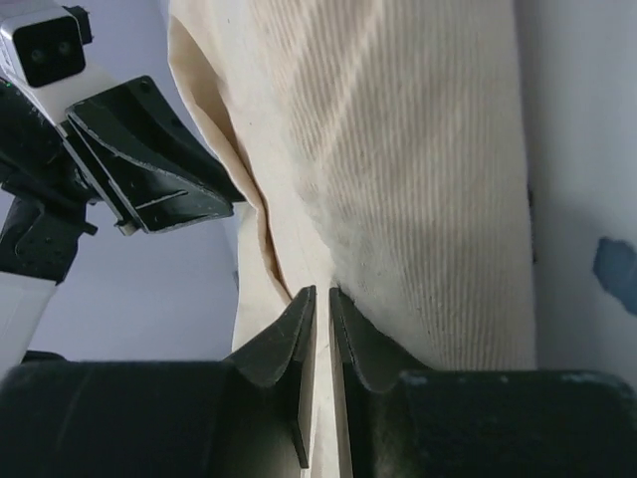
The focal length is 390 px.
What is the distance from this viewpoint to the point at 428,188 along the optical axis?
0.300 feet

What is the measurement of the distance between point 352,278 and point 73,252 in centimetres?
33.8

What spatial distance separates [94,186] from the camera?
28.4 centimetres

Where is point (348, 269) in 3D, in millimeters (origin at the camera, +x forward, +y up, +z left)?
(131, -8, -7)

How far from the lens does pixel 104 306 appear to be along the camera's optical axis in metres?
0.800

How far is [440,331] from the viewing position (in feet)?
0.329

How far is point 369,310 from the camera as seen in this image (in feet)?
0.398

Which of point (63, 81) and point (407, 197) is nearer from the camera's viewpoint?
point (407, 197)

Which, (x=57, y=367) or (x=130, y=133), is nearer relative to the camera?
(x=57, y=367)

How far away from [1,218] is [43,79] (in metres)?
0.551

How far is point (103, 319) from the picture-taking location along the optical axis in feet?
2.674

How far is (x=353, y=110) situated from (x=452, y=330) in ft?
0.199

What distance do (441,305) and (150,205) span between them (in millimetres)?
250

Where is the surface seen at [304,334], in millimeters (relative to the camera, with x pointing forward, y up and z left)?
(97, -22, 6)

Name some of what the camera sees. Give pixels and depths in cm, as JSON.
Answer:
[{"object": "cloth", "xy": [418, 149], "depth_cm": 9.0}]

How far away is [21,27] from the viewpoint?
228 mm

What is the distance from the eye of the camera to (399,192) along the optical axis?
98 millimetres
